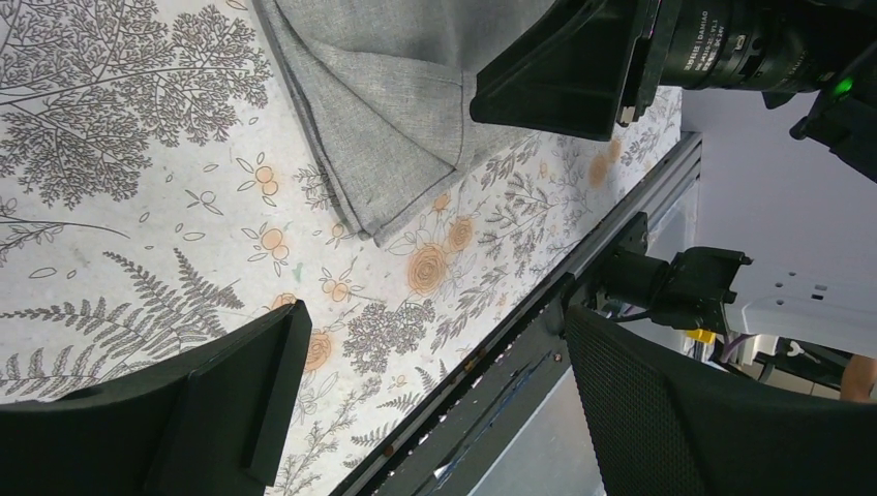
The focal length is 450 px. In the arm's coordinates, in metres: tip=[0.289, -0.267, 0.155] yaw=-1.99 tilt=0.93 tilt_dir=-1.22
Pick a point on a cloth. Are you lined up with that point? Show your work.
Cloth: pixel (382, 59)
Going straight down, the gripper lands at: (258, 234)
Error right in the picture ≈ 0.083 m
Error up in the picture ≈ 0.098 m
Picture right, in the arm's axes = (cos(yaw), sin(yaw)) = (cos(-1.99), sin(-1.99)) = (-0.407, -0.913)
Picture up, in the arm's axes = (-sin(yaw), cos(yaw)) = (0.913, -0.407)
Move = error right * picture right + error up * picture up = 0.083 * (-0.407, -0.913) + 0.098 * (0.913, -0.407) = (0.056, -0.116) m
New position = tip + move = (0.289, -0.267) + (0.056, -0.116) = (0.345, -0.383) m
Distance to move = sqrt(0.056^2 + (-0.116)^2) = 0.129 m
Lined up (within 0.02 m)? 0.129 >= 0.02, so no
